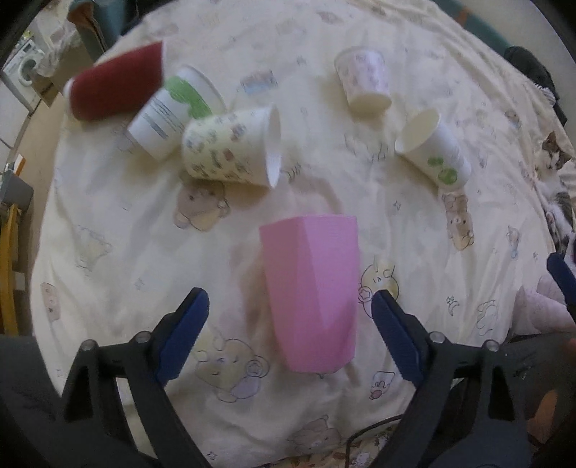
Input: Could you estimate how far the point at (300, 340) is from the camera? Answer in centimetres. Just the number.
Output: 11.6
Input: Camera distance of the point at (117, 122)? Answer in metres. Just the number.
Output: 0.175
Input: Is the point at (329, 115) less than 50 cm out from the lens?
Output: yes
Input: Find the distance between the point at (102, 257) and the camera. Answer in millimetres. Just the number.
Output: 143
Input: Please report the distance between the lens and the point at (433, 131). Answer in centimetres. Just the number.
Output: 16.3
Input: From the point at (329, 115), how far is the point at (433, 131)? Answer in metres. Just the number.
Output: 0.116
